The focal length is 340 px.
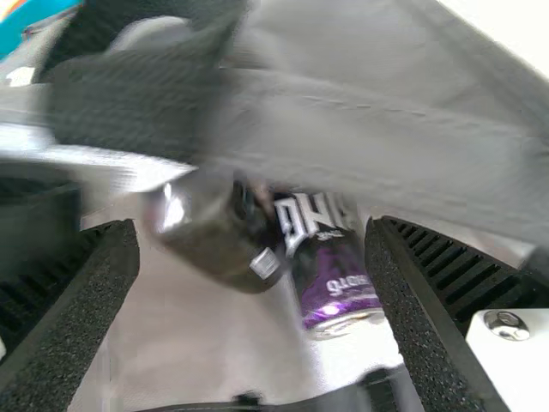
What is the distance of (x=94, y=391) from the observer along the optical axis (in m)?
0.308

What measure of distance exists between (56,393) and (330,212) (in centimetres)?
20.3

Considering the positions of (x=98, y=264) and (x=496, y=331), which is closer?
(x=496, y=331)

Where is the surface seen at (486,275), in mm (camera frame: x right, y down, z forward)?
(50, 16, 79)

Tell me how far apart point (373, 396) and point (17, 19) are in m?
0.761

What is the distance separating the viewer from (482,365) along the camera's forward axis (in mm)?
58

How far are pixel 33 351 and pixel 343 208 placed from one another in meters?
0.222

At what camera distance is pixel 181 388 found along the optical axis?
28.3 cm

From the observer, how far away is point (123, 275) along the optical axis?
10.4 centimetres

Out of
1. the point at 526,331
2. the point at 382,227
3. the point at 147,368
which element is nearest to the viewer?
the point at 526,331

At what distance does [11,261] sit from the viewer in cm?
7.7

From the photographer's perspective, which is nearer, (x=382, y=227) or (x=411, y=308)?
(x=411, y=308)

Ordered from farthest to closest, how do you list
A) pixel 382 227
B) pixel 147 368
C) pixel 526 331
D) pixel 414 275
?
1. pixel 147 368
2. pixel 382 227
3. pixel 414 275
4. pixel 526 331

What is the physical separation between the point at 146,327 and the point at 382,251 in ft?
0.915

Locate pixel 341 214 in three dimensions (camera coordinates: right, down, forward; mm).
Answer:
(50, 6, 253)

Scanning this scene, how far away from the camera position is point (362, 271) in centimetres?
22.2

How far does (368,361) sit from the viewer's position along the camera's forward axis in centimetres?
24.7

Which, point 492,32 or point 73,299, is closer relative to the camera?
point 73,299

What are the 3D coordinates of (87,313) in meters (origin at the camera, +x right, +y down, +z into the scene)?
(-0.045, 0.026, 0.081)

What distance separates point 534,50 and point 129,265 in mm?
331

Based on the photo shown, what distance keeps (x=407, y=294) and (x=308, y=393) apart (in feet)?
0.693

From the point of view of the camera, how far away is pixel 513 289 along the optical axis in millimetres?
74

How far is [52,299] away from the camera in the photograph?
74 mm
